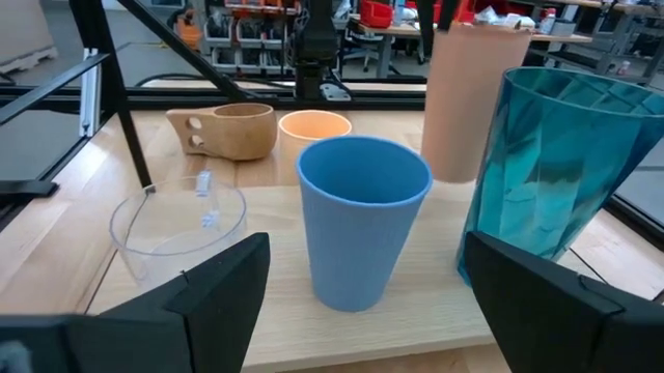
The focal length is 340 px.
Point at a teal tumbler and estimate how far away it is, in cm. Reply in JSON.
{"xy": [577, 125], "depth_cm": 16.9}
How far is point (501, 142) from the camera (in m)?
0.21
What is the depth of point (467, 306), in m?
0.25
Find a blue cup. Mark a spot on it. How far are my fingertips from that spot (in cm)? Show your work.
Where the fingertips would meet: pixel (366, 245), depth ~ 10.9 cm
Blue cup: pixel (365, 177), depth ~ 24.7 cm
Forward = object depth - fingertip depth = 24.7 - 10.9 = 13.8 cm
Right of the fingertips ~ 1.3 cm
Down from the fingertips ~ -2.6 cm
Total distance = sqrt(forward**2 + right**2 + down**2) = sqrt(13.8**2 + 1.3**2 + (-2.6)**2) = 14.1 cm
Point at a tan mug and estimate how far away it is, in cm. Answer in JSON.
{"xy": [229, 131], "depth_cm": 45.5}
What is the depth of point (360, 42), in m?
3.46
